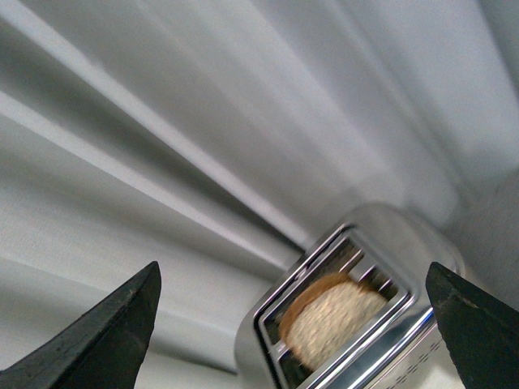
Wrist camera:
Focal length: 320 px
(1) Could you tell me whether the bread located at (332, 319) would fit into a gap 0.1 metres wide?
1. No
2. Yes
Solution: 2. Yes
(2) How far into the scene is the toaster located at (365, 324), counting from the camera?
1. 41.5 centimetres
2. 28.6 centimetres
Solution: 2. 28.6 centimetres
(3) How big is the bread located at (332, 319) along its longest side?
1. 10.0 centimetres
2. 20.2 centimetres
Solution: 1. 10.0 centimetres
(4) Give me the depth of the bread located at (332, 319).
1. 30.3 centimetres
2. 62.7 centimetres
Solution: 1. 30.3 centimetres
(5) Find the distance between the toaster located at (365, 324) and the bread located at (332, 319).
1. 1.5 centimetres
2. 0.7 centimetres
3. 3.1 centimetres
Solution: 3. 3.1 centimetres
